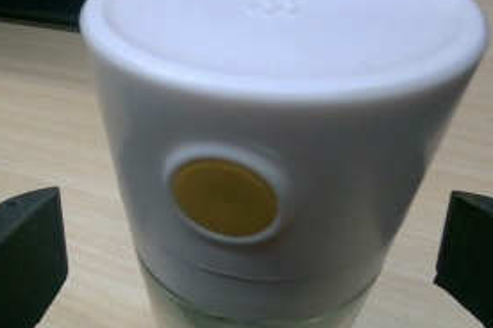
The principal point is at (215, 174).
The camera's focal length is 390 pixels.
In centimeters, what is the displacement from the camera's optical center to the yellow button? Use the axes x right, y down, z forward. (0.1, 0.3, 4.6)
